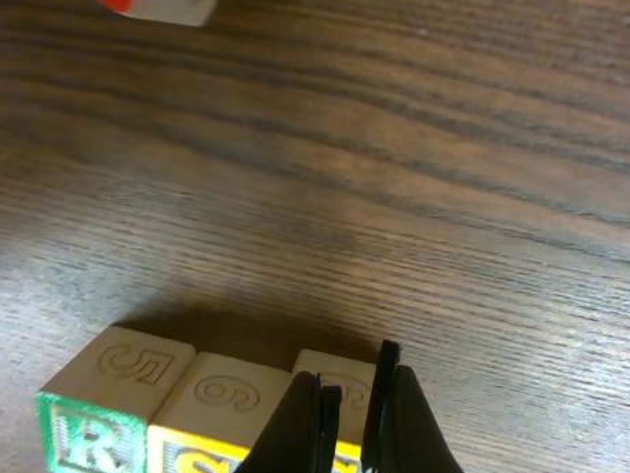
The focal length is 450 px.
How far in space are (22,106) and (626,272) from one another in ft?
0.528

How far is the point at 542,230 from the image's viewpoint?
0.349 ft

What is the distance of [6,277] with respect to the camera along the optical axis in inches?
5.69

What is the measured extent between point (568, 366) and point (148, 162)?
125 mm

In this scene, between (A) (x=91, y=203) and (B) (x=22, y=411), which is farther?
(B) (x=22, y=411)

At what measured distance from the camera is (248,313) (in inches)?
5.17

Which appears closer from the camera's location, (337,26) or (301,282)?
(337,26)

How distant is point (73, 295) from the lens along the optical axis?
14.2cm

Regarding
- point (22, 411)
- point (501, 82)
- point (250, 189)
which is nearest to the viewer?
point (501, 82)

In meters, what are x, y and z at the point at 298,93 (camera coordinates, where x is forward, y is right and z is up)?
(0.106, -0.004, 0.034)

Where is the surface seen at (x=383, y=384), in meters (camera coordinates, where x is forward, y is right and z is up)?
(0.082, 0.013, -0.027)

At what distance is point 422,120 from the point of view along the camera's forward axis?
0.338ft

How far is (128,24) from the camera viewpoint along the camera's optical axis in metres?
0.108

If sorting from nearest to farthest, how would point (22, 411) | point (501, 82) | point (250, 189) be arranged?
point (501, 82) < point (250, 189) < point (22, 411)

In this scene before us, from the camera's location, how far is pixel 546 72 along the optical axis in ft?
0.310

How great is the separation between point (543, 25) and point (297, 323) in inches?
3.74

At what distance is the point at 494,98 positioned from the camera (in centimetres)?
9.8

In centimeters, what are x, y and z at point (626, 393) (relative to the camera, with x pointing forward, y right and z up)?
(11.7, 8.4, -4.2)

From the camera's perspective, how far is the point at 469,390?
4.99 inches

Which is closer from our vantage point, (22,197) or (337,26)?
(337,26)

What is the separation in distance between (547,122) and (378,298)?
0.196 feet

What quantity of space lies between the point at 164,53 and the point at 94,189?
4.4cm

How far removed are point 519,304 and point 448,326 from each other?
0.019 metres
